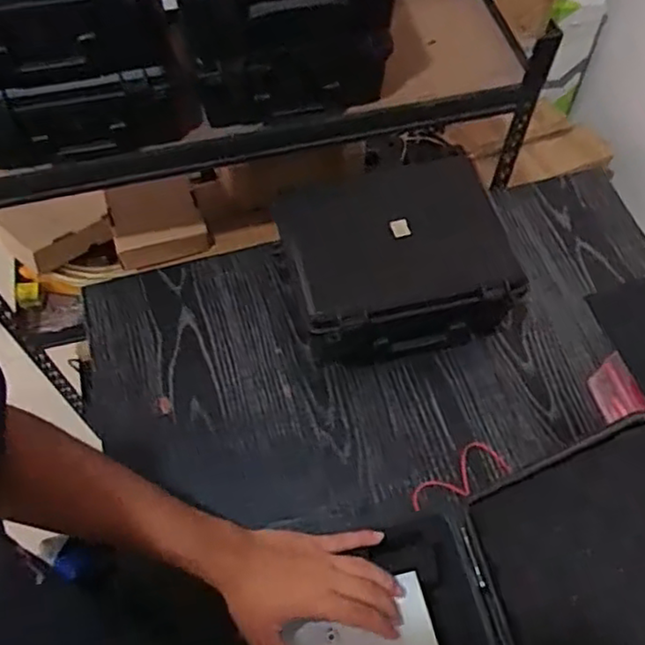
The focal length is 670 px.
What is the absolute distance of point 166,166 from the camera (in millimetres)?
906

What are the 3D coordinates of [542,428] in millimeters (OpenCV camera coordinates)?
(270, 131, 819)

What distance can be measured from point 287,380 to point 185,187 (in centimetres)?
50.0

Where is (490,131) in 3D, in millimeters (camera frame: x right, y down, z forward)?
(372, -423, 1476)

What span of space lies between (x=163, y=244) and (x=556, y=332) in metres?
0.632

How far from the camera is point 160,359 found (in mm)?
852

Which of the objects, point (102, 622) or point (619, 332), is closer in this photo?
point (102, 622)

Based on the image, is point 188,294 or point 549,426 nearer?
point 549,426

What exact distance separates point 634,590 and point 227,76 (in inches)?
28.54

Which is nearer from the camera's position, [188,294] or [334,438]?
[334,438]

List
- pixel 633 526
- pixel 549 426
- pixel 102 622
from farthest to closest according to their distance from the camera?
pixel 549 426, pixel 102 622, pixel 633 526

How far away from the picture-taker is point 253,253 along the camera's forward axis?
94.3 cm

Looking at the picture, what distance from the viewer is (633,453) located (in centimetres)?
55.3

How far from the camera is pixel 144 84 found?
83.9cm

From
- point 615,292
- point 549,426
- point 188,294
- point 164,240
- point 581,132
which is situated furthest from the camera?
point 581,132

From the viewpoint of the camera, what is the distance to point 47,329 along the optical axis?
1.165 m

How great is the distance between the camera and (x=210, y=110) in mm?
894

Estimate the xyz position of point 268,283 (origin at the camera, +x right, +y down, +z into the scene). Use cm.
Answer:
(-7.4, -5.4, 91.1)

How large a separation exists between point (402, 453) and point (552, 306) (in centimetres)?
32.9

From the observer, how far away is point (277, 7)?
0.771 m

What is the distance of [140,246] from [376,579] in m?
0.700

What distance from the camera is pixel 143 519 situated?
59.6 centimetres

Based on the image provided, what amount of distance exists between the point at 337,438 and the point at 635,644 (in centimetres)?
37.5
